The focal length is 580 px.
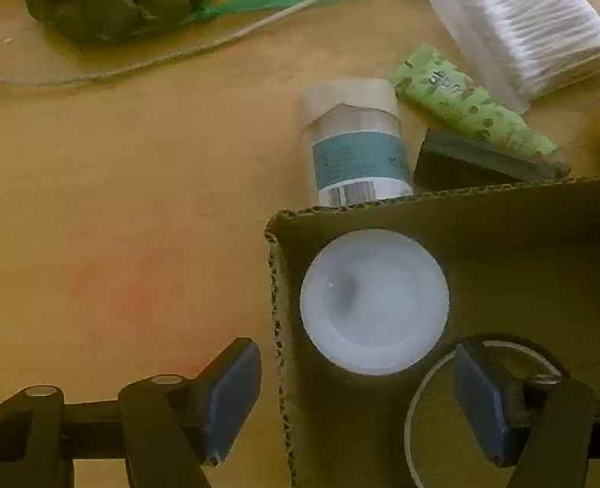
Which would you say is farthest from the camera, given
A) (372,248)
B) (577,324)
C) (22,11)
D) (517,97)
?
(22,11)

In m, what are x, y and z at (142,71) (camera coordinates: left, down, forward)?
(0.098, -0.104, 0.335)

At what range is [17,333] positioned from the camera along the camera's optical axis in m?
0.28

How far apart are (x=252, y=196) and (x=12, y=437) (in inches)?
8.87

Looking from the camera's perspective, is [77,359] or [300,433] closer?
[300,433]

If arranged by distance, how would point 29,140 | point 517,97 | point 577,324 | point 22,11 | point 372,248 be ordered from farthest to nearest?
point 22,11 > point 29,140 > point 517,97 > point 577,324 > point 372,248

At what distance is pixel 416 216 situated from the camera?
0.22m

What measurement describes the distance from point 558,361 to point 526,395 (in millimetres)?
172

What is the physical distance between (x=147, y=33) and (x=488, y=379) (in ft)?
1.04

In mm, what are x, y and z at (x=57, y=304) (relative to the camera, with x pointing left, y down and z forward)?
(130, 32, 288)

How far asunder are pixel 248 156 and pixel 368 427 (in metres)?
0.15

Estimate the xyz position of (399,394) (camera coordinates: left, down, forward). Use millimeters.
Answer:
(-44, 68, 250)

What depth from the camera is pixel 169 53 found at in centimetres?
33.3

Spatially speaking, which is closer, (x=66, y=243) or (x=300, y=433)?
(x=300, y=433)

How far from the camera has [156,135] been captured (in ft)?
1.04

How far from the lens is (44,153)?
12.62 inches

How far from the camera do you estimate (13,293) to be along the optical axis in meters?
0.29

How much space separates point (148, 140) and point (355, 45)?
134 mm

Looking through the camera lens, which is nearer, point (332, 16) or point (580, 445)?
point (580, 445)

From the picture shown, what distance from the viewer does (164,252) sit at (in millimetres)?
293

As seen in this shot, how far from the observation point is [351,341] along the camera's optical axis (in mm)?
205

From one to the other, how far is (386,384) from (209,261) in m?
0.11

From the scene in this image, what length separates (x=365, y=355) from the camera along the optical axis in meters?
0.20
